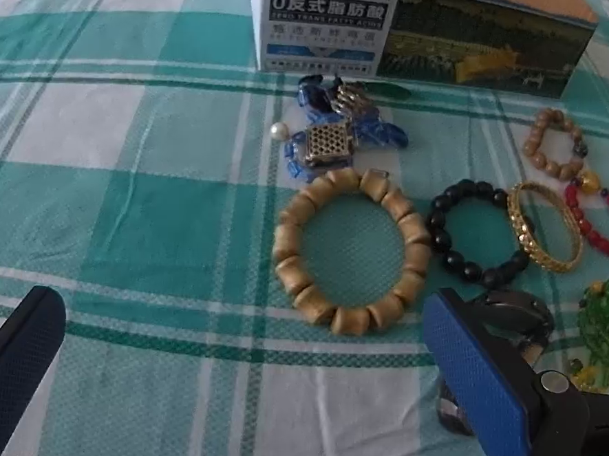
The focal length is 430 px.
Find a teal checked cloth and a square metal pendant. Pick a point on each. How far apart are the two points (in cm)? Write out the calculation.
Teal checked cloth: at (202, 445), depth ≈ 15.3 cm
Square metal pendant: at (328, 140), depth ≈ 24.4 cm
Difference across the image ≈ 15.0 cm
Depth difference = 24.4 − 15.3 = 9.1 cm
Straight-line distance = √(difference across the image² + depth difference²) = √(15.0² + 9.1²) = 17.5 cm
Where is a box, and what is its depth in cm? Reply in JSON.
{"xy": [504, 1], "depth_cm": 23.2}
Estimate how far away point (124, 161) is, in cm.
24.6
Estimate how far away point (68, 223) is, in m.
0.219
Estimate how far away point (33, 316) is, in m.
0.091
